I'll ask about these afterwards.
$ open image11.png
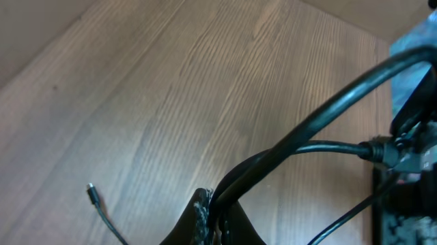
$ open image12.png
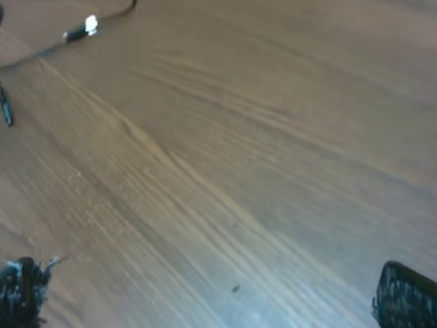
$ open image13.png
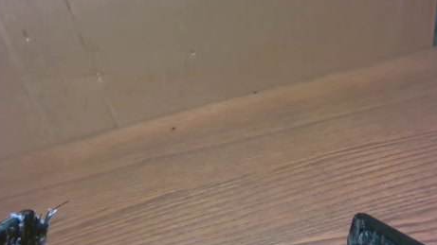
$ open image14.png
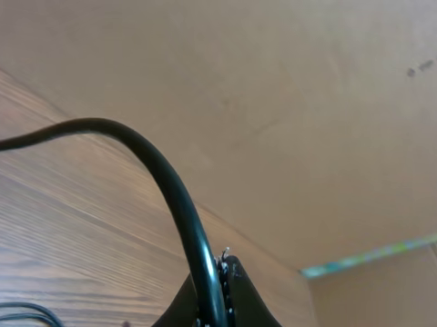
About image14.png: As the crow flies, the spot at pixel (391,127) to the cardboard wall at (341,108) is 0.129 m.
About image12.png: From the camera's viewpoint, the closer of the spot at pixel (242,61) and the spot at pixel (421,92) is the spot at pixel (421,92).
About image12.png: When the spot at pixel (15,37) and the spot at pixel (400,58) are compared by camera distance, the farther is the spot at pixel (15,37).
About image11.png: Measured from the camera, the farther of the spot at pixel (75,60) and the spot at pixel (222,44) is the spot at pixel (222,44).
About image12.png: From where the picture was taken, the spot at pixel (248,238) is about 0.311 m away.
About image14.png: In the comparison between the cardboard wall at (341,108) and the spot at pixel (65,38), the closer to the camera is the spot at pixel (65,38).
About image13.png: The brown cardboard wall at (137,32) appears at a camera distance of 0.564 m.
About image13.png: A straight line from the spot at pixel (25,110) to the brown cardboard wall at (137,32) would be 0.285 m long.
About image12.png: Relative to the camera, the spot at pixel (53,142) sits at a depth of 0.399 m.
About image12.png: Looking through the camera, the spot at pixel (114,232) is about 0.329 m away.
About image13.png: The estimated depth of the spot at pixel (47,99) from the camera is 0.601 m.
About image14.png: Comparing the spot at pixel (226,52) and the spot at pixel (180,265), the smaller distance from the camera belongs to the spot at pixel (226,52).
